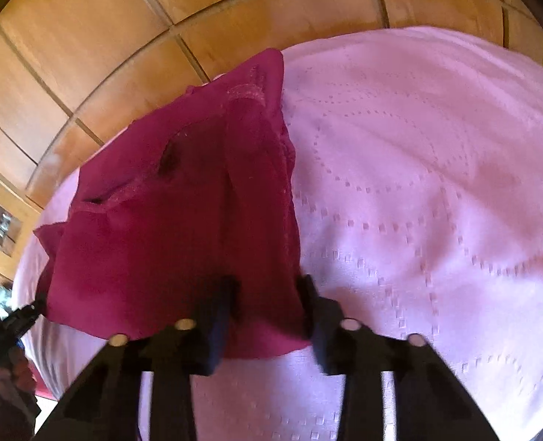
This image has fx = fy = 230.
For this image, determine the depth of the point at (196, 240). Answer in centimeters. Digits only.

14.4

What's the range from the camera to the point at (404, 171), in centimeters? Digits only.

13.2

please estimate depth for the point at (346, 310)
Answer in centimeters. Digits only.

10.7

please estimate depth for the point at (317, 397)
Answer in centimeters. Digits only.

8.9

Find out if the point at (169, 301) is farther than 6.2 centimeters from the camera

Yes

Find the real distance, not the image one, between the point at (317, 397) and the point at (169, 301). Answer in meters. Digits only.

0.105

